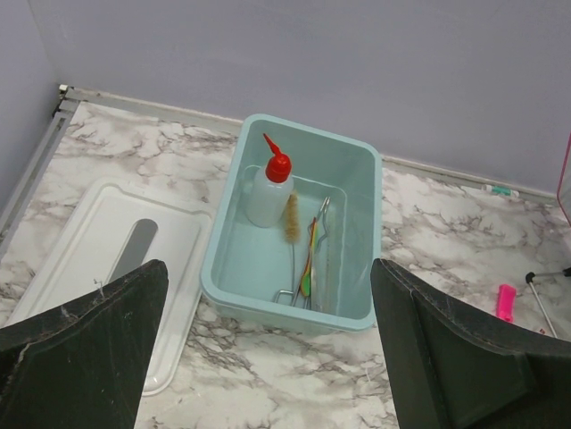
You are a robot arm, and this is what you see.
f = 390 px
the bottle at (274,182) depth (from camera) ... 554 mm
